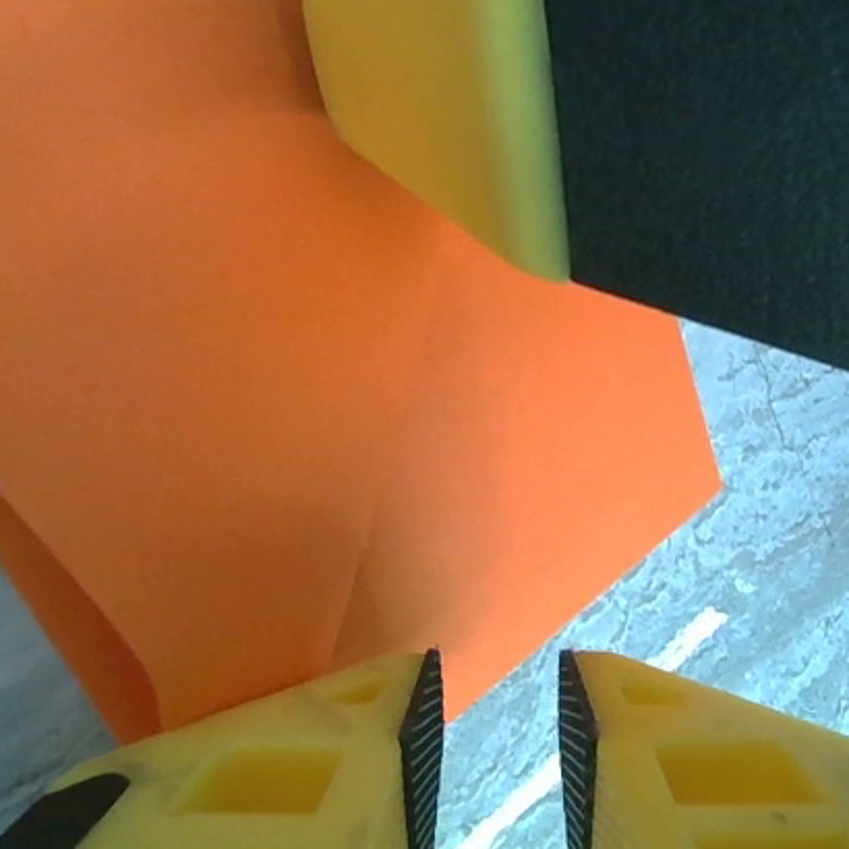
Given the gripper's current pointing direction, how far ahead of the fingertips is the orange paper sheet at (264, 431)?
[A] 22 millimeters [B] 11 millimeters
[B] 11 millimeters
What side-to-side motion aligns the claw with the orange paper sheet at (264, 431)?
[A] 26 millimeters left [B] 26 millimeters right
[A] 26 millimeters left
